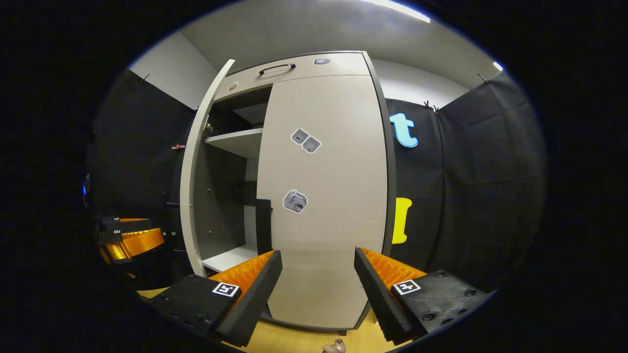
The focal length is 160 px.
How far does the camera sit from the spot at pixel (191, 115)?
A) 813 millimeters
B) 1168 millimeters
A

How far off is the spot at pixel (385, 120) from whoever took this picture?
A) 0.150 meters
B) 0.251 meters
B

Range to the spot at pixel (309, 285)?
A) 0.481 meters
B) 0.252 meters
B

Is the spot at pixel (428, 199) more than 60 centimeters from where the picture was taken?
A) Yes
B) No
A

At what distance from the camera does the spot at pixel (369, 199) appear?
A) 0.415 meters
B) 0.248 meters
B

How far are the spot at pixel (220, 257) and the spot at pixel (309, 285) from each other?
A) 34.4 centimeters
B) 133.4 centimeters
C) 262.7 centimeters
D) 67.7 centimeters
A

